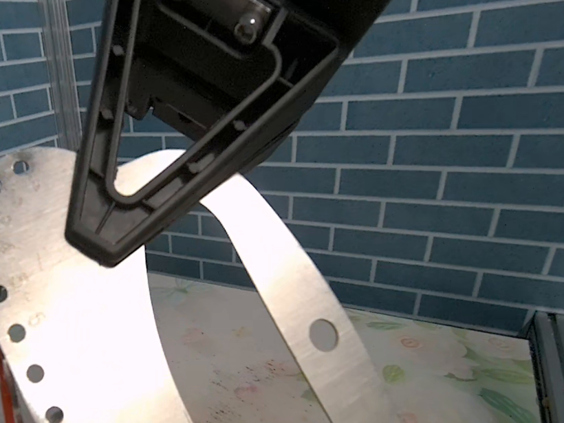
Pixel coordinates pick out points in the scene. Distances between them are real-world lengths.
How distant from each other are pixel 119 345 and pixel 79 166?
43 mm

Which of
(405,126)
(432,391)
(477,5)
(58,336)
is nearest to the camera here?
(58,336)

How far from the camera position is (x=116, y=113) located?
0.11 meters

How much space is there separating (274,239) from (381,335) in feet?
1.77

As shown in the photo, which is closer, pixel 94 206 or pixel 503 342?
pixel 94 206

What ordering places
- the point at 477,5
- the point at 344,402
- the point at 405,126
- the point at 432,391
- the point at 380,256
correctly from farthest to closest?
the point at 380,256 → the point at 405,126 → the point at 477,5 → the point at 432,391 → the point at 344,402

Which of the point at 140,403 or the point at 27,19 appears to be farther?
the point at 27,19

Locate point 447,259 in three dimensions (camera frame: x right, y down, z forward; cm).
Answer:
(21.1, 7.0, 74.0)

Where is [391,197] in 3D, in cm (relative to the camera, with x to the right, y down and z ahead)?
(13.6, -0.9, 73.1)

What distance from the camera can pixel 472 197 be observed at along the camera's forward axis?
27.96 inches

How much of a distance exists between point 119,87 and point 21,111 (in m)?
0.74

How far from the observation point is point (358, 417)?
137mm

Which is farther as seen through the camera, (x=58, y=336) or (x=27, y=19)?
(x=27, y=19)

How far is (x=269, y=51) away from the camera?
0.12 metres

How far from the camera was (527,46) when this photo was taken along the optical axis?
655 millimetres

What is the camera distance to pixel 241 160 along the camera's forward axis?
5.10 inches

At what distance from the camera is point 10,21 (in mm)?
706

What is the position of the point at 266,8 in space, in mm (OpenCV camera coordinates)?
(-6, -42, 120)

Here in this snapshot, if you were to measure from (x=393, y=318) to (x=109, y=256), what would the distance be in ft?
2.08

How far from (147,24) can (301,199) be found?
644 mm

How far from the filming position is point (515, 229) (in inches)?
27.92

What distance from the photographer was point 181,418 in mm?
112

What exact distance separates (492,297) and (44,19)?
0.79m
